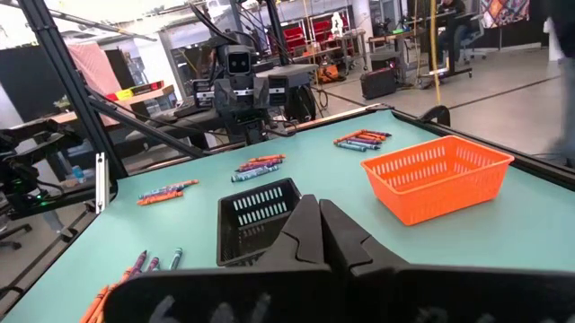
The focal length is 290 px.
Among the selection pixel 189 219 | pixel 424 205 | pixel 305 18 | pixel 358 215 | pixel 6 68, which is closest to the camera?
pixel 424 205

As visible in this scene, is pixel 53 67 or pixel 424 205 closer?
pixel 424 205

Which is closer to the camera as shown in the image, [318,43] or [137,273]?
[137,273]

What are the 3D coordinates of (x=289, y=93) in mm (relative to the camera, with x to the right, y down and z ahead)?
(-5, -150, 649)

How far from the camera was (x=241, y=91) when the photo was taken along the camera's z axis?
1.821 ft

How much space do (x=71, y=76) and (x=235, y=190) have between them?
1.434ft

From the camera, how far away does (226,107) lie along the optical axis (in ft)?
1.83

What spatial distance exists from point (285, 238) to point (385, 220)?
316 millimetres

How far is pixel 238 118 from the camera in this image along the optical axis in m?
0.73

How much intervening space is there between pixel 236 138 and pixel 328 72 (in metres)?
3.57

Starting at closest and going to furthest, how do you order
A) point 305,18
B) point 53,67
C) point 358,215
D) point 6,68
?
point 358,215, point 53,67, point 6,68, point 305,18

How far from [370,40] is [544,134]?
251.4 cm

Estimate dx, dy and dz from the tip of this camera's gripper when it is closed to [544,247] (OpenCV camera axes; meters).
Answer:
(0.222, 0.061, 0.156)

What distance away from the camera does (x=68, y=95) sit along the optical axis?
615 millimetres

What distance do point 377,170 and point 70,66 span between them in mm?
651

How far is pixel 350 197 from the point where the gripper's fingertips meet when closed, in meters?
0.33

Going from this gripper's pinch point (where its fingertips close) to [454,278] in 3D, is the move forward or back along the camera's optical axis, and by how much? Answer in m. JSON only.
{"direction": "back", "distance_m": 0.073}

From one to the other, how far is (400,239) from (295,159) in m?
0.32

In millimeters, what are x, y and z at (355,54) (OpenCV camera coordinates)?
(900, -1524, 4135)

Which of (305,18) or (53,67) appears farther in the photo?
(305,18)

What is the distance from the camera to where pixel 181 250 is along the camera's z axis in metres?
0.40

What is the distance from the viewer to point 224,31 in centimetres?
62.0

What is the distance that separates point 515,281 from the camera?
1.41 inches

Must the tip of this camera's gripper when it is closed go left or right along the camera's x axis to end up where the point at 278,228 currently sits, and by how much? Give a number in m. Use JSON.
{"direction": "left", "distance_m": 0.030}

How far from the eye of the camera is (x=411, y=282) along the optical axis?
1.52 inches

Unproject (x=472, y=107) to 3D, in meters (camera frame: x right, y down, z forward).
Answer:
(1.710, -0.513, 2.742)

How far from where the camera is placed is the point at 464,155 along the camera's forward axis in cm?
40.8
